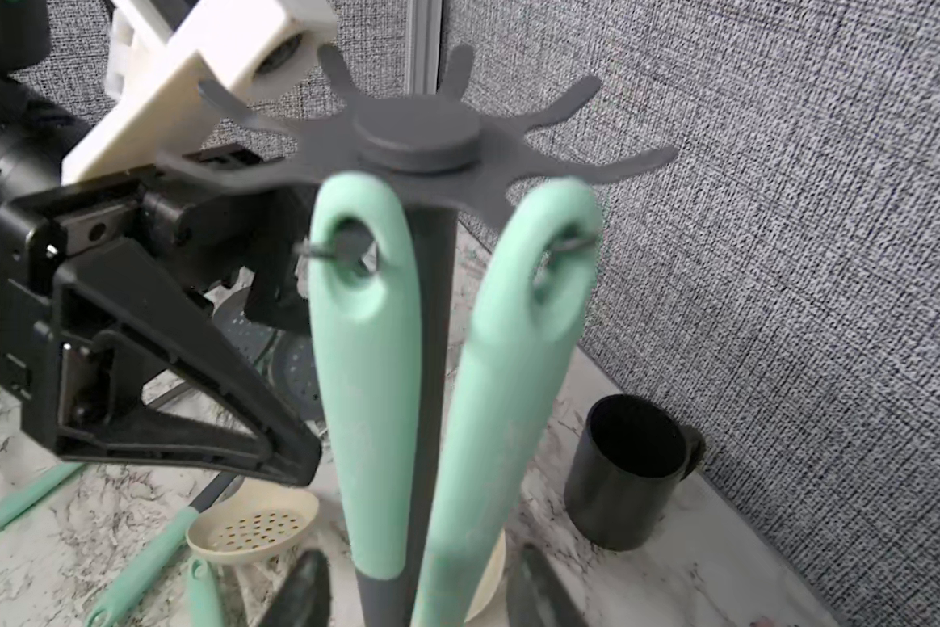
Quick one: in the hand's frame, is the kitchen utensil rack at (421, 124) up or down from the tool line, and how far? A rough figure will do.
Up: 6 cm.

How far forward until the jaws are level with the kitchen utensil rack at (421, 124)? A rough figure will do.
Approximately 5 cm.

